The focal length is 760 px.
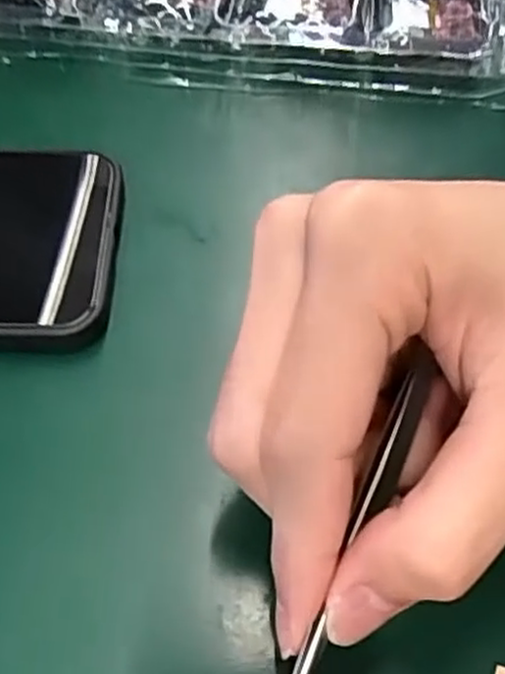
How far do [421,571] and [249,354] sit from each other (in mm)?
59

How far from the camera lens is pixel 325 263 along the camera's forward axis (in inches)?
6.00

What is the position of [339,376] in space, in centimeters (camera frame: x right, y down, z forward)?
(1.8, 0.8, 15.2)

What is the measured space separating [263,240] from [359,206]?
0.098ft

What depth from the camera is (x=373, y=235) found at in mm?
149

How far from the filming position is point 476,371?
162 mm

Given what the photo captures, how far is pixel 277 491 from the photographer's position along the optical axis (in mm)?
156

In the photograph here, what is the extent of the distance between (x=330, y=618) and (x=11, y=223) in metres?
0.17

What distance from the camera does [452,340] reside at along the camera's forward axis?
163 millimetres

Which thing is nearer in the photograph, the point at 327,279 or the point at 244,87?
the point at 327,279

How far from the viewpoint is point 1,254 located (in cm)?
26.0

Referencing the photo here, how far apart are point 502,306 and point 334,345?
0.04 metres

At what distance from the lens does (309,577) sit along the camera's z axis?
0.528 ft

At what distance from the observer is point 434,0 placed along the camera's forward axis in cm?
30.6

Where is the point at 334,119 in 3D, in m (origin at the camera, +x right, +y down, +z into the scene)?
(0.033, -0.085, 0.302)

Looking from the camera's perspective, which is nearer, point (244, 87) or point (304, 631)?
point (304, 631)

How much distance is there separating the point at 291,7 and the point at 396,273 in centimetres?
19.3

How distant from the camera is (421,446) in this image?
0.610 feet

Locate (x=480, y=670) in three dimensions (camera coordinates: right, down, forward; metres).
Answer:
(0.056, 0.082, 0.180)

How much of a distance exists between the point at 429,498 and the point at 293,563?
0.108 ft
